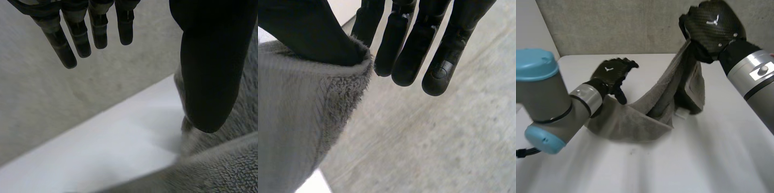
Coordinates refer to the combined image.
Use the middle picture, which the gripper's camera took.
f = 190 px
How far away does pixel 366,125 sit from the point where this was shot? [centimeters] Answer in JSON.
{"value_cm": 72.5}
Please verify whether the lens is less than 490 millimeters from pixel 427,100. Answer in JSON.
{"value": false}
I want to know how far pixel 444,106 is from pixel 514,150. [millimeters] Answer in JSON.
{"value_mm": 234}
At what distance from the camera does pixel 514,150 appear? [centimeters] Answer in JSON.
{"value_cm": 57.8}
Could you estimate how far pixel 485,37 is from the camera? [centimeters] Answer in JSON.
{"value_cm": 72.4}
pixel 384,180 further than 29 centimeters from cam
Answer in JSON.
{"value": true}
